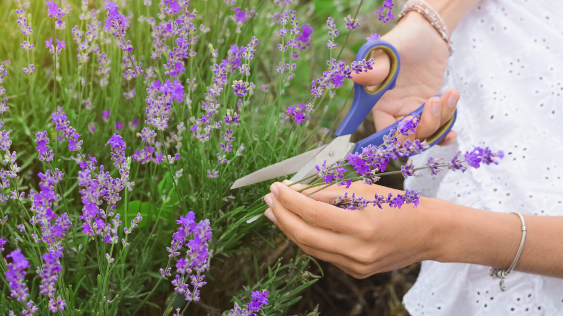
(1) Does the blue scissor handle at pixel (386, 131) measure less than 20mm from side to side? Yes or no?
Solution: No.
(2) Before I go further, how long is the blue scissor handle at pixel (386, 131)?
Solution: 88mm.
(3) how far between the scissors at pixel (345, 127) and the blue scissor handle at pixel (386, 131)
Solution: 39mm.
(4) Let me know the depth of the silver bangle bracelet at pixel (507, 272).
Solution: 582mm.
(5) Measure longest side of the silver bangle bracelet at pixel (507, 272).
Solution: 66mm.
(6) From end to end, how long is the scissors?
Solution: 203mm.
